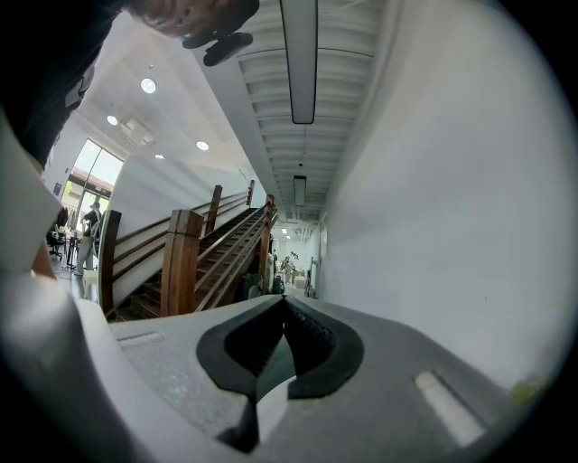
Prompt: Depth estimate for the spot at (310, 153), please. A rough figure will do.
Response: 6 feet

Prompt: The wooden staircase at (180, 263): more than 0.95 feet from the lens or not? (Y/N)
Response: Y

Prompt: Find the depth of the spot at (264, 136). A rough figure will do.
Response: 5 feet

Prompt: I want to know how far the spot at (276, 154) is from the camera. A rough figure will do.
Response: 6 feet

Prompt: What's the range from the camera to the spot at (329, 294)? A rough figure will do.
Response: 7 feet

